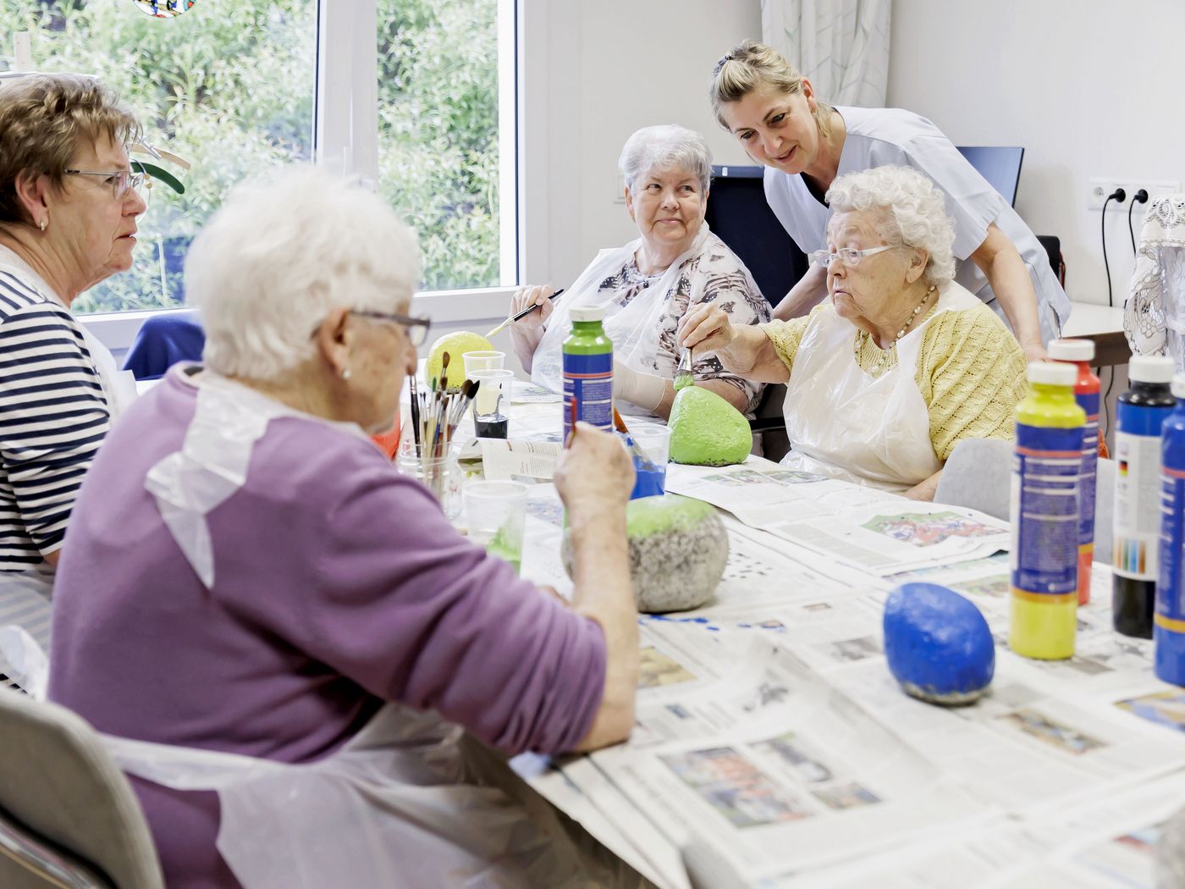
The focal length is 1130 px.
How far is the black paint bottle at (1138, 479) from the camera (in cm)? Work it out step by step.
Edge pixels: (1151, 356), (1122, 633)
True size ≈ 26.4 cm
Size in pixels = √((1151 - 1122)² + (633 - 356)²) = 279 px
Depth = focal length · true size / size in pixels = 1130 · 26.4 / 279 = 106.9 cm
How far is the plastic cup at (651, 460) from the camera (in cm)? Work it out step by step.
Edge pixels: (649, 422), (651, 495)
True size ≈ 11.0 cm
Size in pixels = √((651 - 649)² + (495 - 422)²) = 73 px
Depth = focal length · true size / size in pixels = 1130 · 11.0 / 73 = 170.3 cm
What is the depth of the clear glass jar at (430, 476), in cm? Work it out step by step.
Edge pixels: (451, 444), (451, 521)
True size ≈ 10.7 cm
Size in pixels = 521 - 444 = 77 px
Depth = focal length · true size / size in pixels = 1130 · 10.7 / 77 = 157.0 cm
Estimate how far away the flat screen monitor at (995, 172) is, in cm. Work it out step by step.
Edge pixels: (957, 146), (1013, 205)
True size ≈ 27.1 cm
Size in pixels = √((1013 - 957)² + (205 - 146)²) = 81 px
Depth = focal length · true size / size in pixels = 1130 · 27.1 / 81 = 378.1 cm
